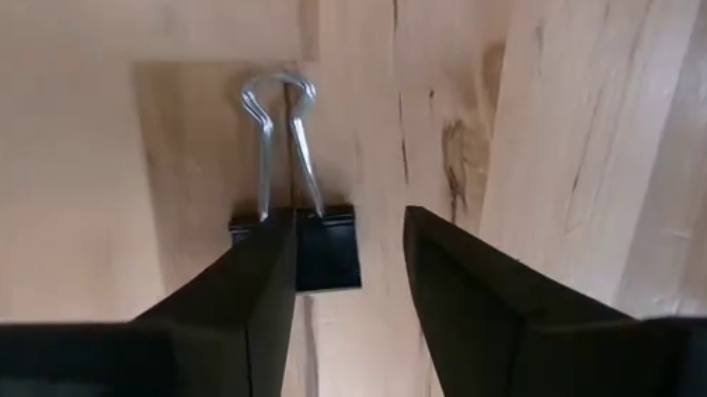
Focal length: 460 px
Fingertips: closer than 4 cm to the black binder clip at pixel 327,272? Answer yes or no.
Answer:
yes
